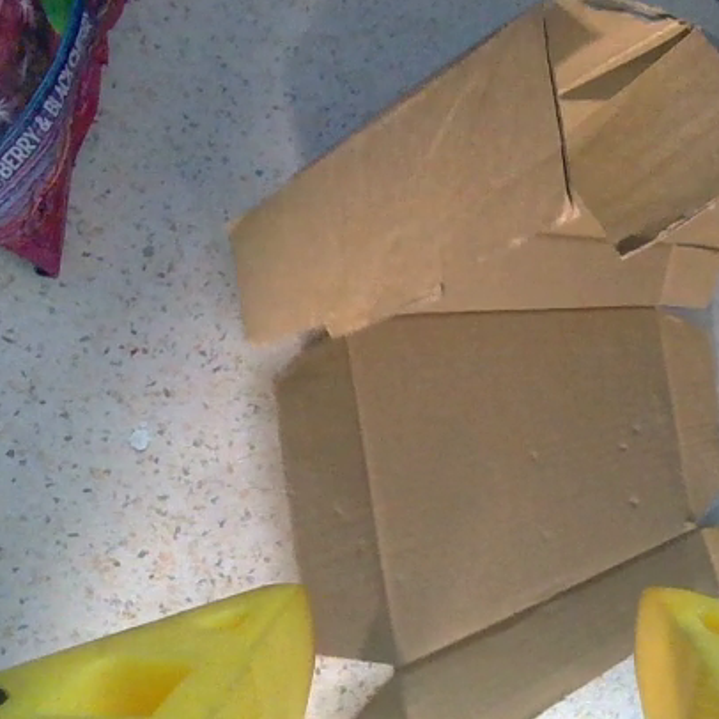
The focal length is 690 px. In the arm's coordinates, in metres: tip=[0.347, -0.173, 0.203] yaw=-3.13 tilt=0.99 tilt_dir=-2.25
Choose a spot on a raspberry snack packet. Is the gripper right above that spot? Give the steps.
Raspberry snack packet: pixel (0, 25)
Going straight down, the gripper lands at: (78, 568)
Error right in the picture ≈ -0.051 m
Error up in the picture ≈ 0.157 m
Picture right, in the arm's axes = (cos(yaw), sin(yaw)) = (cos(-3.13), sin(-3.13)) = (-1.000, -0.012)
Picture up, in the arm's axes = (-sin(yaw), cos(yaw)) = (0.012, -1.000)
Move = error right · picture right + error up · picture up = -0.051 · (-1.000, -0.012) + 0.157 · (0.012, -1.000) = (0.053, -0.156) m
New position = tip + move = (0.347, -0.173) + (0.053, -0.156) = (0.400, -0.329) m
Length of the move = √(0.053² + (-0.156)²) = 0.165 m
Lined up (within 0.02 m)? 0.165 ≥ 0.02, so no
